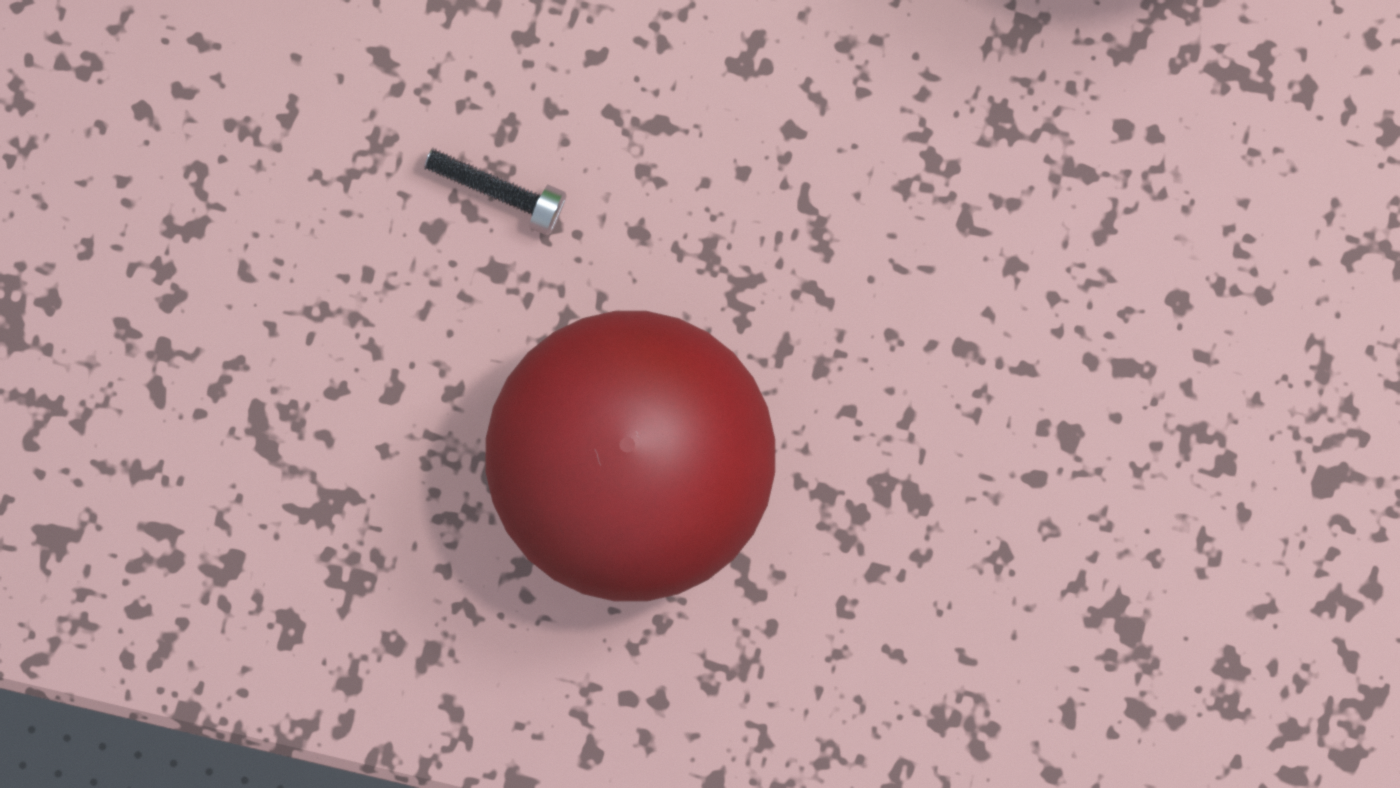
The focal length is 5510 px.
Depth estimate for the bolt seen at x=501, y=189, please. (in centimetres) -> 109.9
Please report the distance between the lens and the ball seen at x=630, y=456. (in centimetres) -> 104.4
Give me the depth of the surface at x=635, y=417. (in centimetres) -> 104.5
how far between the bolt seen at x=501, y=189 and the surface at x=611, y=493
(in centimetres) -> 8.3
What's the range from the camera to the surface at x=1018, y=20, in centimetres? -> 110.8
